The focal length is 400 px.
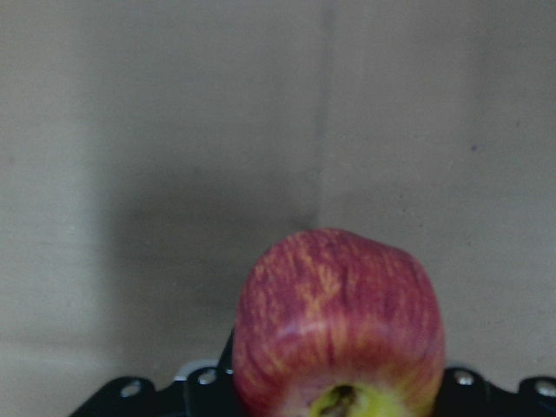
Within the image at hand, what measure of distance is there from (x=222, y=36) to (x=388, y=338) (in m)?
0.115

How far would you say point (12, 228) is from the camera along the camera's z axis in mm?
160

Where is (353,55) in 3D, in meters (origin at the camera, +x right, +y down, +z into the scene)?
(0.026, -0.055, 0.146)

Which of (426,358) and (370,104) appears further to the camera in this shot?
(370,104)

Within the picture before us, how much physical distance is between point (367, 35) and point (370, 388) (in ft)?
0.383

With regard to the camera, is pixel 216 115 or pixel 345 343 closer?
pixel 345 343

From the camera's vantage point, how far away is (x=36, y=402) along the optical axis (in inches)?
6.84

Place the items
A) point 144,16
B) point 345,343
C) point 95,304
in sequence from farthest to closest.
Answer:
point 95,304
point 144,16
point 345,343

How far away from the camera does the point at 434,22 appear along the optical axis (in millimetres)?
143

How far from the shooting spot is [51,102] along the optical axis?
0.150 m

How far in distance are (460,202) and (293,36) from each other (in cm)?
8.9

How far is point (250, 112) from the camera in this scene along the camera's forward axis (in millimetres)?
150

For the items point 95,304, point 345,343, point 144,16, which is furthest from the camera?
point 95,304

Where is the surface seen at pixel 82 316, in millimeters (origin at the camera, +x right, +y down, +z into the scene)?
(-82, 45, 166)

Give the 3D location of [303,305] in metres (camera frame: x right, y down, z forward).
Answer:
(0.006, 0.025, 0.103)

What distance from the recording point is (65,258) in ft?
0.530

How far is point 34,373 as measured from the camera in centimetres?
17.1

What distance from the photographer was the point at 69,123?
0.152 meters

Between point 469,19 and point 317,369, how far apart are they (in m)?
0.130

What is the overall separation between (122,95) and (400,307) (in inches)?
4.78

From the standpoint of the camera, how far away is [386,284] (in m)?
0.109

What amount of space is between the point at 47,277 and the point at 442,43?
0.584 ft
